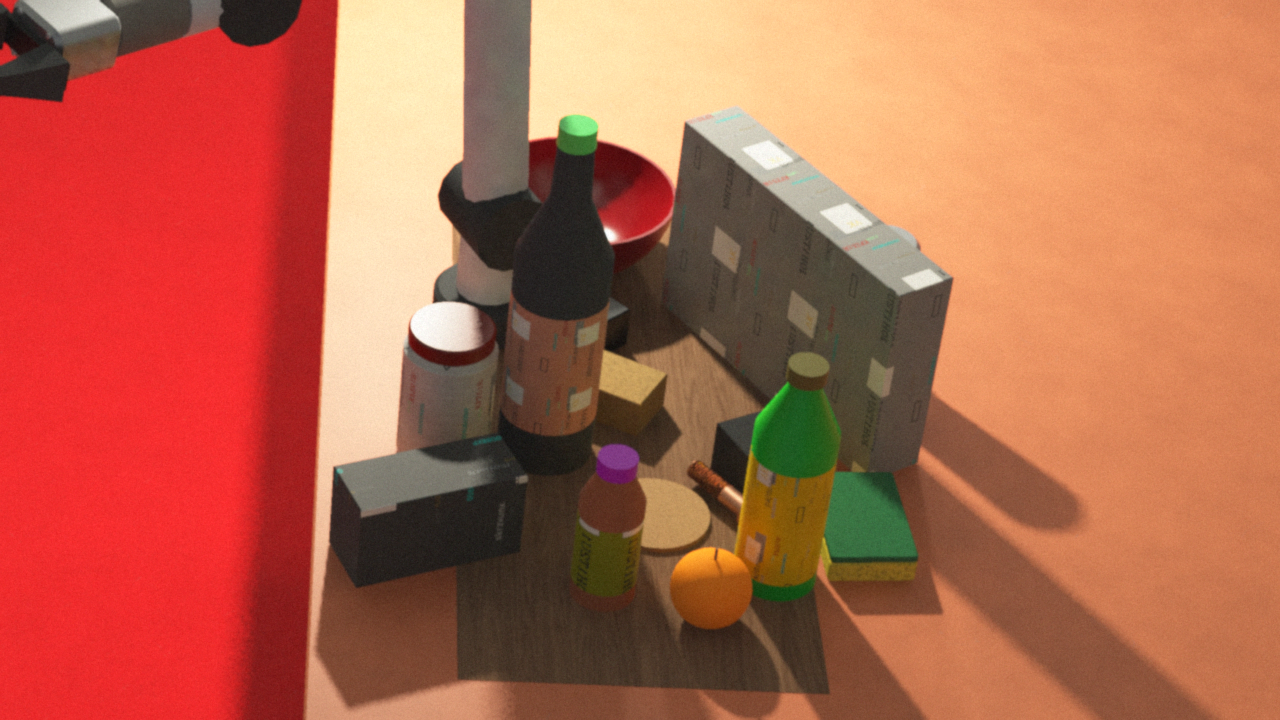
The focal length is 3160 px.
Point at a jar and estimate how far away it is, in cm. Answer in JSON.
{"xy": [446, 376], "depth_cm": 239.9}
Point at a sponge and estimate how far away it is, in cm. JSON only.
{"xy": [867, 530], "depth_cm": 242.4}
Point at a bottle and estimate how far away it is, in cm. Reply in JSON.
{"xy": [558, 316], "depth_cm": 238.7}
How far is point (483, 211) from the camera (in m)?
2.530
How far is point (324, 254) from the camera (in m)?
3.857
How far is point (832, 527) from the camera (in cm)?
242.3
